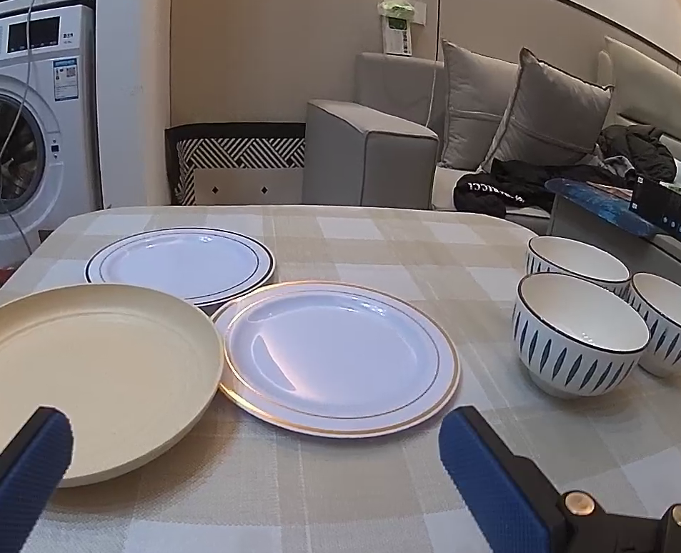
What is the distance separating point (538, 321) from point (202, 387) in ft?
0.721

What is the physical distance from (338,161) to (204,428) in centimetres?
99.6

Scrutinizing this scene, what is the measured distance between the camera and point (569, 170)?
4.265ft

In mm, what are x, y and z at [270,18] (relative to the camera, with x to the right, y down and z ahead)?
(-219, -963, 1408)

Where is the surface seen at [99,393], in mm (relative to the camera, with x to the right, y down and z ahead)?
(-151, 76, 240)

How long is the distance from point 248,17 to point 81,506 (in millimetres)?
1641

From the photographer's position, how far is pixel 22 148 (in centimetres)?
91.3

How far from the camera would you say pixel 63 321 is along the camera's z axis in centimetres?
28.9

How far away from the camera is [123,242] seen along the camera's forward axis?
0.434 metres

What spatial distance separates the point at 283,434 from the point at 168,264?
0.806ft

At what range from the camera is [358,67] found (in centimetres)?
151.3

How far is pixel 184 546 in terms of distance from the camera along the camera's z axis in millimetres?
164

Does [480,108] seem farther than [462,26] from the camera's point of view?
No

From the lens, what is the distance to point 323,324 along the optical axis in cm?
34.7

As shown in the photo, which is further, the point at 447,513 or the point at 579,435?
the point at 579,435

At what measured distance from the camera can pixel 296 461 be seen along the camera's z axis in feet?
0.735

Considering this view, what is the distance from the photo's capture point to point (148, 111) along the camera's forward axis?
109.6cm

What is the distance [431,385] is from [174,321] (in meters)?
0.191

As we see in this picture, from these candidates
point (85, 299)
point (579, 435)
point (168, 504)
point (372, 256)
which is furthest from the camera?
point (372, 256)

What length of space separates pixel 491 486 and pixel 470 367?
248 millimetres

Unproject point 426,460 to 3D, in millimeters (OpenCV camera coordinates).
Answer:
(54, 105, 236)

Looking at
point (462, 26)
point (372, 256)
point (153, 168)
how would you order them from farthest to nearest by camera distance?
point (462, 26), point (153, 168), point (372, 256)

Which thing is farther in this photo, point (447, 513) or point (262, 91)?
point (262, 91)
